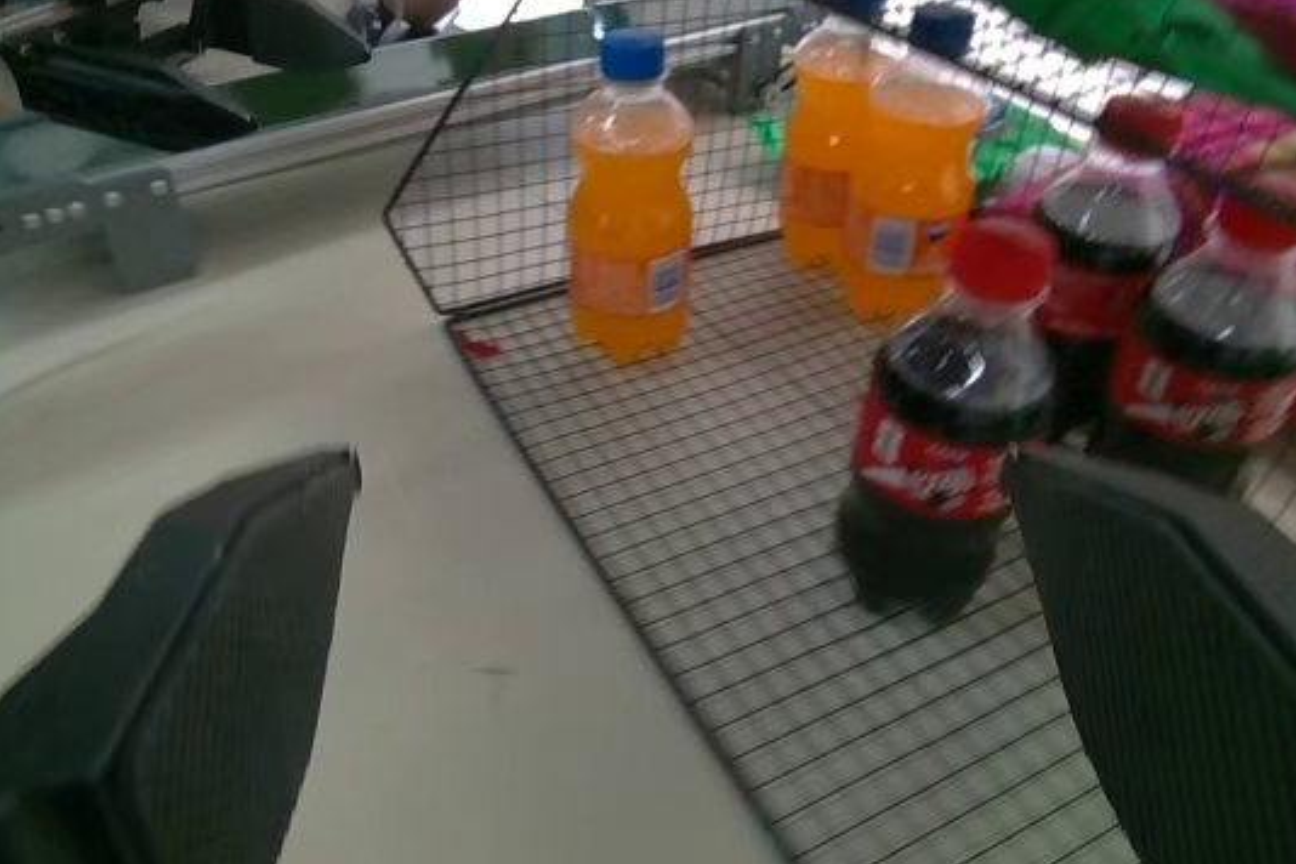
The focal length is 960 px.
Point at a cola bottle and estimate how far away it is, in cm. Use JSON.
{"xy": [959, 391], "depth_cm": 31.2}
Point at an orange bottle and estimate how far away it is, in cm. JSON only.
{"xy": [629, 214], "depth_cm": 45.0}
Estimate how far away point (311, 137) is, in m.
0.566
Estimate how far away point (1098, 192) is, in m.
0.390
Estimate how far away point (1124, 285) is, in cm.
39.2
